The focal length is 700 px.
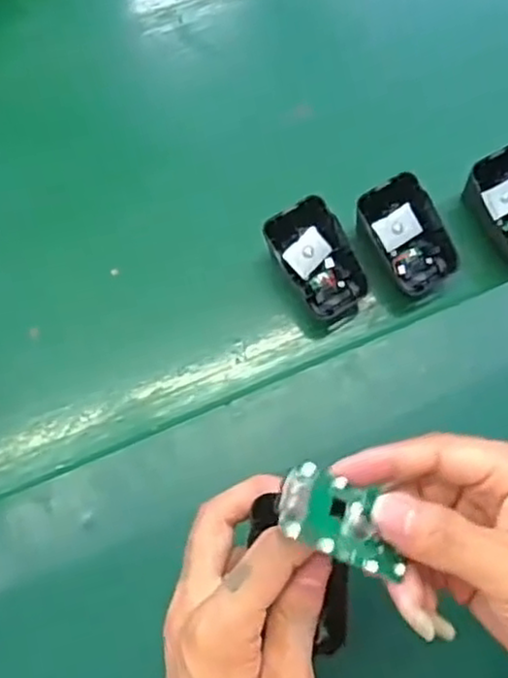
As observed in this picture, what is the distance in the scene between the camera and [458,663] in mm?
388

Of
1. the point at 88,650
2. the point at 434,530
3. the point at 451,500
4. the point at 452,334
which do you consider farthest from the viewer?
the point at 452,334

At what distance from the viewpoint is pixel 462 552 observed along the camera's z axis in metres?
0.264

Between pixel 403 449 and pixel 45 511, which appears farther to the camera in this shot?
pixel 45 511

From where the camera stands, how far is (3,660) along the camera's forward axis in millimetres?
382

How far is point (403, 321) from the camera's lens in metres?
0.434

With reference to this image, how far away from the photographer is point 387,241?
43.7 cm

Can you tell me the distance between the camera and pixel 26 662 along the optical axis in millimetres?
383

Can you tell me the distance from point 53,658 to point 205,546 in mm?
150

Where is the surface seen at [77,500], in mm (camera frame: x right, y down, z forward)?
(-101, 93, 401)

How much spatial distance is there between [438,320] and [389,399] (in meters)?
0.060

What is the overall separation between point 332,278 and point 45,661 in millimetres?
274

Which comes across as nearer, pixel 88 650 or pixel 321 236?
pixel 88 650

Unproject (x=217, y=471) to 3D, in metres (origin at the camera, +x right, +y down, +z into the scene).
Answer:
(-0.021, 0.077, 0.405)

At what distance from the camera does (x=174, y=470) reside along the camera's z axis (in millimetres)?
404

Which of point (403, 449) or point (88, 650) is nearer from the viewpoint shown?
point (403, 449)

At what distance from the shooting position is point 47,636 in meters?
0.388

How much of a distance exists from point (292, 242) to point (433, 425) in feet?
0.461

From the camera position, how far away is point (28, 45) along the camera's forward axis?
59.9cm

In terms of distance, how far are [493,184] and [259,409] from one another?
0.657ft

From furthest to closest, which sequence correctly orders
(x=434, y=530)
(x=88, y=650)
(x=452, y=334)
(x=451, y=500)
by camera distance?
(x=452, y=334) > (x=88, y=650) > (x=451, y=500) > (x=434, y=530)

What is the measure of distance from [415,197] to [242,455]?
18.8cm

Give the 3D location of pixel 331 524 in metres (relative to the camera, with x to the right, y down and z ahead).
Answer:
(0.031, 0.074, 0.277)
